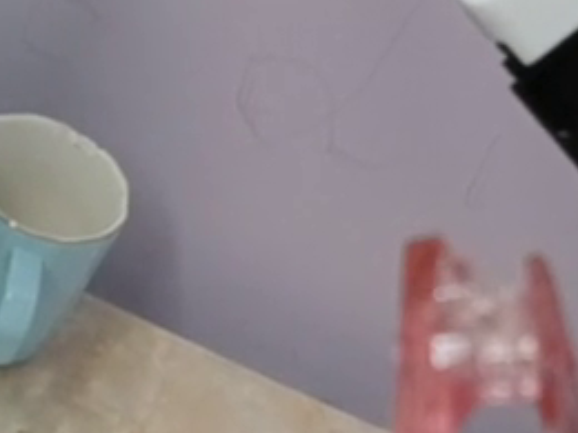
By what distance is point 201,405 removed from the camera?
0.625m

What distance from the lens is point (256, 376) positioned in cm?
66.4

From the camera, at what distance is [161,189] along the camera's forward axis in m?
0.662

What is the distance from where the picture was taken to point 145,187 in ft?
2.175

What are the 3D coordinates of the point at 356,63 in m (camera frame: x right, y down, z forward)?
(0.036, -0.081, 0.598)

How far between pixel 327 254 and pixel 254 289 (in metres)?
0.054

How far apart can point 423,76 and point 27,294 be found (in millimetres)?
240

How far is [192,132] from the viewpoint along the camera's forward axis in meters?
0.638

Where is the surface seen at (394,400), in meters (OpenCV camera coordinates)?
(0.068, 0.120, 0.731)

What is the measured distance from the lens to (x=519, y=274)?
662 mm

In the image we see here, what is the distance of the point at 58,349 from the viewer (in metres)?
0.606

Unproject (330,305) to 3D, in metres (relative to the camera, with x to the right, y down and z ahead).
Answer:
(0.025, 0.054, 0.693)

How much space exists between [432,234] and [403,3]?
0.145 m

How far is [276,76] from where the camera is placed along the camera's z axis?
0.610m

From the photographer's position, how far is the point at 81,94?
2.079 ft
